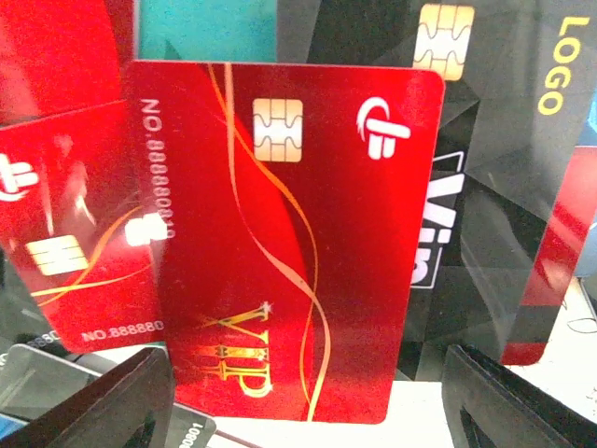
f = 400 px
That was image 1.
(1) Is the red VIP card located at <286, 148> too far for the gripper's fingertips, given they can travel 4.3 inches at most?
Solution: No.
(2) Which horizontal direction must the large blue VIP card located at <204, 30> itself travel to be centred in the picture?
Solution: Right.
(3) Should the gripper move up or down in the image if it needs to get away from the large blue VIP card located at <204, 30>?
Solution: Down.
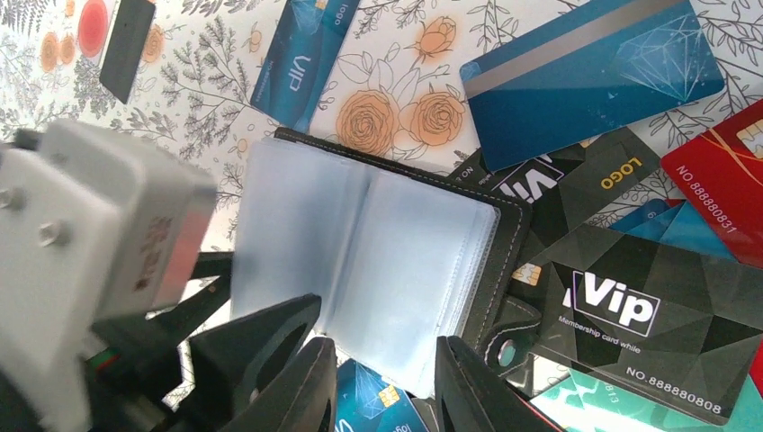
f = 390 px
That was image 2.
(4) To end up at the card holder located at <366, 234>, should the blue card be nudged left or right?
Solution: Left.
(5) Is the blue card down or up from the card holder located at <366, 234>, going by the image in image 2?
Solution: Up.
